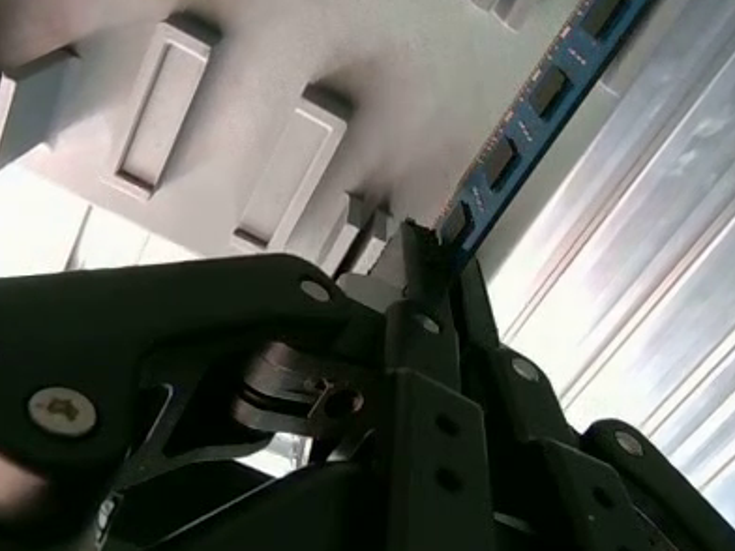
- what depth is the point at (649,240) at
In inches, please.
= 10.7
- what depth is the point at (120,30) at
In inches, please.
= 9.5
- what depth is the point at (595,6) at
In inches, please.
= 5.6
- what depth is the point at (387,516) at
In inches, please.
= 3.0
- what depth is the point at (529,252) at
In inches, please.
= 10.9
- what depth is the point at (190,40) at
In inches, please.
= 9.1
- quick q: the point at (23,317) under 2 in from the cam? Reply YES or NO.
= NO
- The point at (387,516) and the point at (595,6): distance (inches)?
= 4.3
